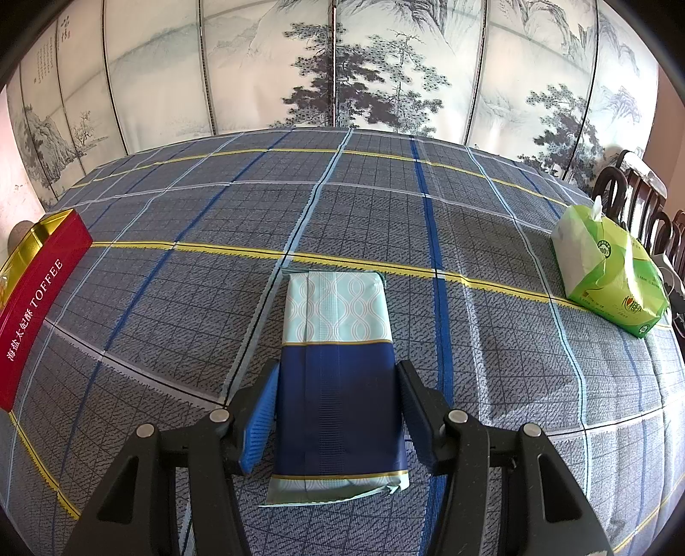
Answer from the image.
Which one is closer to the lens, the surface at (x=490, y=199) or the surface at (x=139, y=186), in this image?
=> The surface at (x=490, y=199).
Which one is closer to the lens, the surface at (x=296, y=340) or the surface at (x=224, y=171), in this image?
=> The surface at (x=296, y=340).
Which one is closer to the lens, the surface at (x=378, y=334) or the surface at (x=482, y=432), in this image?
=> The surface at (x=482, y=432).
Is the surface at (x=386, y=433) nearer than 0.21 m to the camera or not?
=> Yes.
